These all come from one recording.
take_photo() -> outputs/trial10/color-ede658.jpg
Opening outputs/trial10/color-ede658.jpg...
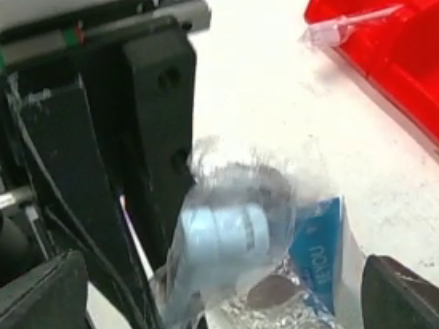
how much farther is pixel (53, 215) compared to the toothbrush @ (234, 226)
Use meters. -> ~0.082m.
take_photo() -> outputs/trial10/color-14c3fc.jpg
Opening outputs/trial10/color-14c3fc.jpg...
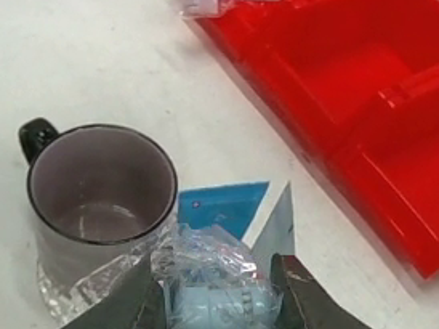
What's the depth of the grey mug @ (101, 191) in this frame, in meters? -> ~0.448m.
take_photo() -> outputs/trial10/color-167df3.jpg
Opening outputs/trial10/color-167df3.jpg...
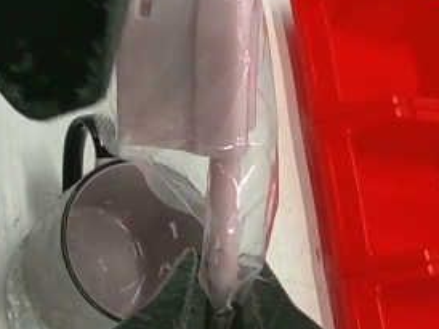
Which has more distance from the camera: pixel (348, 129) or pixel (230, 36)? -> Pixel (348, 129).
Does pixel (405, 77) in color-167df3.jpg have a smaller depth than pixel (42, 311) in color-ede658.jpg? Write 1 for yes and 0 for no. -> 0
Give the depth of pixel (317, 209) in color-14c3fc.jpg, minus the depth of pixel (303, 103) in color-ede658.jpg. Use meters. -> -0.151m.
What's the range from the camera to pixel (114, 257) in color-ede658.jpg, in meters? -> ~0.215m.
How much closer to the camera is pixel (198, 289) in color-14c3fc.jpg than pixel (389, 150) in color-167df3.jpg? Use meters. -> 0.419m.
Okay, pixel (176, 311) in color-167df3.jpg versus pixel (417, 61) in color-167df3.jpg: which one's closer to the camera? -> Pixel (176, 311) in color-167df3.jpg.
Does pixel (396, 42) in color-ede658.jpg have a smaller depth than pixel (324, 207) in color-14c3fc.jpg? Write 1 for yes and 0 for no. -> 0
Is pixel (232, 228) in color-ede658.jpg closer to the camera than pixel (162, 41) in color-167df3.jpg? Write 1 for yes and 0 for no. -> 0
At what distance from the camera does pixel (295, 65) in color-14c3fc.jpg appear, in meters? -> ~0.580m.
